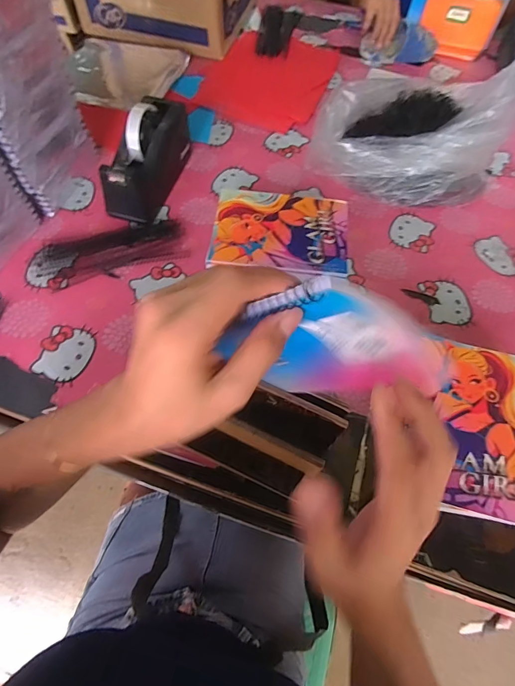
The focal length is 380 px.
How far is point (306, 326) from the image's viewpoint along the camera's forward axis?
10.19 inches

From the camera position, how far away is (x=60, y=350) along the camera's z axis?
52.3cm

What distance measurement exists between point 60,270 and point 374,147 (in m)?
0.528

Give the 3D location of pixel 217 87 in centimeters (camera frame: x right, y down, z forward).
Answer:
(-8.6, -55.4, 83.0)

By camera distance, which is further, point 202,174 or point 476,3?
point 476,3

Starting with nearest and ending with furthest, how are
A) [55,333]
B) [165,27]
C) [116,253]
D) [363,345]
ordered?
[363,345], [55,333], [116,253], [165,27]

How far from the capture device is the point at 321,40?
939 mm

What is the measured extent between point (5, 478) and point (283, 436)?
246 mm

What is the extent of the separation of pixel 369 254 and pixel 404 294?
0.089m

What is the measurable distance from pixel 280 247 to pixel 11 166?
0.394 metres

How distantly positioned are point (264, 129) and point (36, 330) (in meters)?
0.573

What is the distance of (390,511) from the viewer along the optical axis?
21.1cm

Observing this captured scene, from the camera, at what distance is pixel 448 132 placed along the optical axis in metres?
0.583

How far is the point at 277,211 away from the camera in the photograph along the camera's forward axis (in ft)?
1.935

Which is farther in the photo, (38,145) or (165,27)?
(165,27)

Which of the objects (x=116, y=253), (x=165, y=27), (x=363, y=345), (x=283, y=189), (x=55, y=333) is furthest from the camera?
(x=165, y=27)

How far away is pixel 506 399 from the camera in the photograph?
450 millimetres

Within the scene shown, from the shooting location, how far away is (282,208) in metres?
0.593

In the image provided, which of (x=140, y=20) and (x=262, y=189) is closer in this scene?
(x=262, y=189)

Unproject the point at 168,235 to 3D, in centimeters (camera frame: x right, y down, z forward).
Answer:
(-14.6, -17.5, 62.4)

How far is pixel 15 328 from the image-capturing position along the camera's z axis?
0.537m

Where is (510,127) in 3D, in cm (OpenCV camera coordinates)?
(39.9, -34.0, 60.4)

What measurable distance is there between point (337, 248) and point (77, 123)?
18.50 inches
